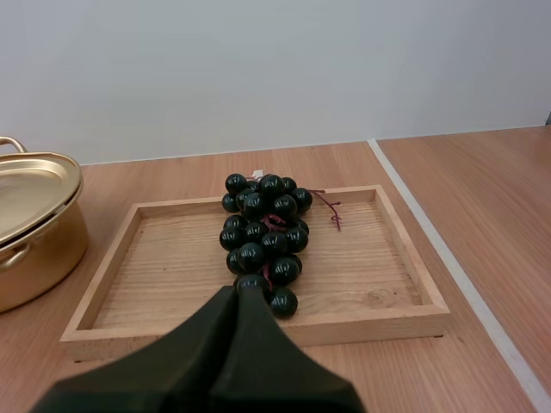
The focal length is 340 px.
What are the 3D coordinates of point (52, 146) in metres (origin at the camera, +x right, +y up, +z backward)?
(-0.316, 0.089, -0.462)

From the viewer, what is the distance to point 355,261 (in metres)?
0.283

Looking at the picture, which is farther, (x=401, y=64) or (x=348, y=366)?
(x=401, y=64)

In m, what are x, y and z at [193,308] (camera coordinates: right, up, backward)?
(-0.065, -0.076, -0.255)

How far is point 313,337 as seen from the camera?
22.7 centimetres

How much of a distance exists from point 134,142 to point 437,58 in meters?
0.417

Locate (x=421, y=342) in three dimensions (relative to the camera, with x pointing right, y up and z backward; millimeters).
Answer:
(99, -92, -228)

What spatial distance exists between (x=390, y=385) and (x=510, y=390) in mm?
71

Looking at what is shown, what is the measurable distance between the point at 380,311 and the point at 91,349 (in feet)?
0.656

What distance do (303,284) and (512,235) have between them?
205 millimetres

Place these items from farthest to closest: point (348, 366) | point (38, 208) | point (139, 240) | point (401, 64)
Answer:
point (401, 64) > point (139, 240) > point (38, 208) > point (348, 366)

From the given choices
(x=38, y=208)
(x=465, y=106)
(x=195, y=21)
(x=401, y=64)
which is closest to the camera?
(x=38, y=208)

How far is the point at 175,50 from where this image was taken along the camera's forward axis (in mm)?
397

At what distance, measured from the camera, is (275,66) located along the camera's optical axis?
415 millimetres

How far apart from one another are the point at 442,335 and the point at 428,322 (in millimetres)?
21

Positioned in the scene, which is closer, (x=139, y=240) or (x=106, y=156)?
(x=139, y=240)

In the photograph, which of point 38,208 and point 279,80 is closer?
point 38,208

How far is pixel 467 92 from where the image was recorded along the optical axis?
44.7 centimetres

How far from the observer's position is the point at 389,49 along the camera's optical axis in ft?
1.344

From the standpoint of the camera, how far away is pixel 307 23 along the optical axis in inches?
15.27

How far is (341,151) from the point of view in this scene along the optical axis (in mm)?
462

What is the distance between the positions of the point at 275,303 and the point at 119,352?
4.61 inches

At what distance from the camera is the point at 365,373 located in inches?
8.41
